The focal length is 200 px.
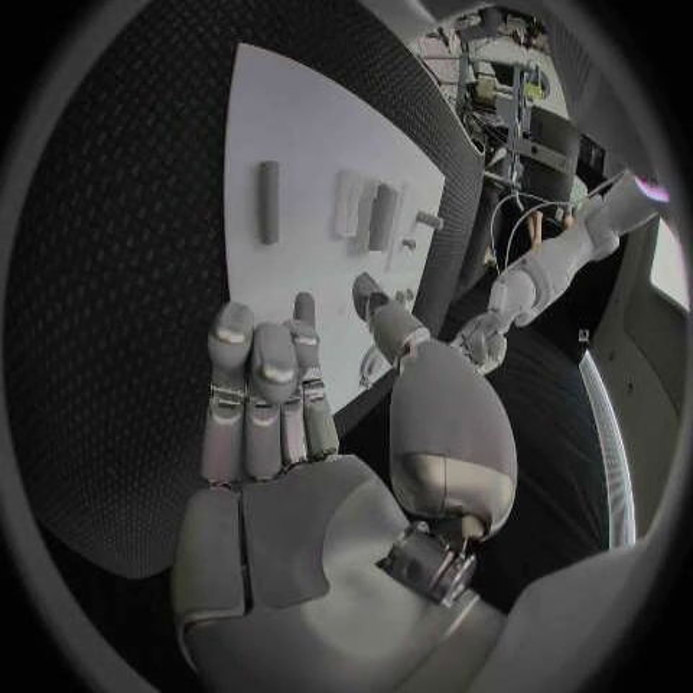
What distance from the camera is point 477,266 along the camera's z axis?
4.001ft

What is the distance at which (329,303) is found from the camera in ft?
0.774

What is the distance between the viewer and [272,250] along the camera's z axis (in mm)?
158

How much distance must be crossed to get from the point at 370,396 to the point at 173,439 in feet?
1.399

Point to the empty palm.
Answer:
[368,563]

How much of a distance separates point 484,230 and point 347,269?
140.9 centimetres

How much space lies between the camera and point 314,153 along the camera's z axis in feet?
0.460

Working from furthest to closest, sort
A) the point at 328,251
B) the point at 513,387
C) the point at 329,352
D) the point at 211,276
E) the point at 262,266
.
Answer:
1. the point at 513,387
2. the point at 329,352
3. the point at 328,251
4. the point at 262,266
5. the point at 211,276

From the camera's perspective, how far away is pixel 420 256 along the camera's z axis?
0.363 metres

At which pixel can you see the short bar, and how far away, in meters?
(269,202), 0.126 meters

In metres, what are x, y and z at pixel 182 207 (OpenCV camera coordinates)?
(-0.112, -0.078, 0.095)

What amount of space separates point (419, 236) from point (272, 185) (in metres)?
0.293

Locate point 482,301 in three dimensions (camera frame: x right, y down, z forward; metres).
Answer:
(1.756, -0.451, 2.015)

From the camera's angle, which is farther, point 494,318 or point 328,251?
point 494,318

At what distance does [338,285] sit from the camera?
23.5cm

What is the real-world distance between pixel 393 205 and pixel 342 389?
0.256 m

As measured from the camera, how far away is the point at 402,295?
1.085ft

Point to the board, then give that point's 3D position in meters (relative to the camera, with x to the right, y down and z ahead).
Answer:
[303, 145], at (-0.032, -0.138, 0.131)

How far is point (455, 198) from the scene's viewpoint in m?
0.389

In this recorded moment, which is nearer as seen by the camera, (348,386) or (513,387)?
(348,386)
